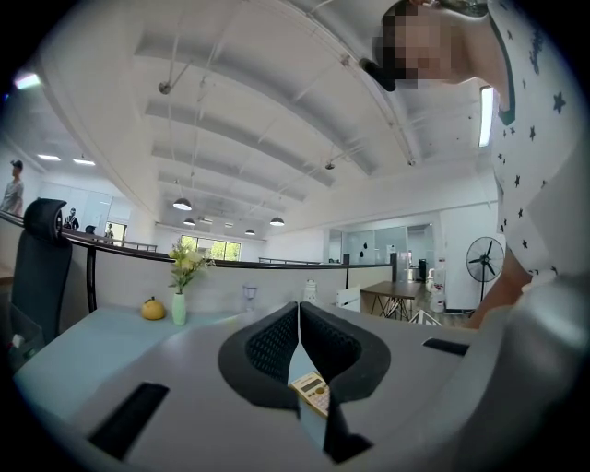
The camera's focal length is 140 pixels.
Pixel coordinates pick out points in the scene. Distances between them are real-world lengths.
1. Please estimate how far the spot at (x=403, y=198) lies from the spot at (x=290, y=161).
The spot at (x=403, y=198) and the spot at (x=290, y=161) sit about 313 centimetres from each other.
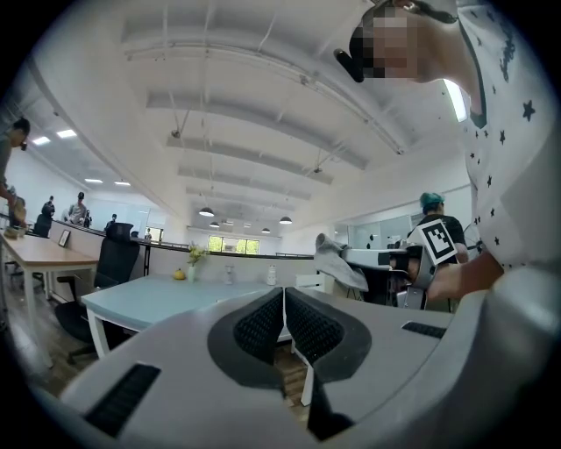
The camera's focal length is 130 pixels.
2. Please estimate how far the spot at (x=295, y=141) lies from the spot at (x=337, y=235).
The spot at (x=295, y=141) and the spot at (x=337, y=235) sit about 389 centimetres from each other.
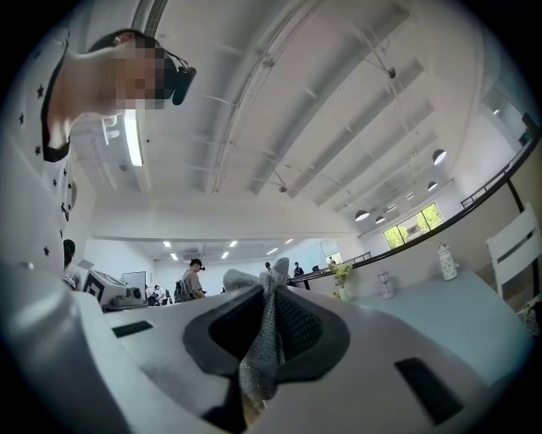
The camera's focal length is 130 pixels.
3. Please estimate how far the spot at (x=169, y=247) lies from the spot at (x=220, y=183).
The spot at (x=169, y=247) and the spot at (x=220, y=183) sit about 368 centimetres from each other.
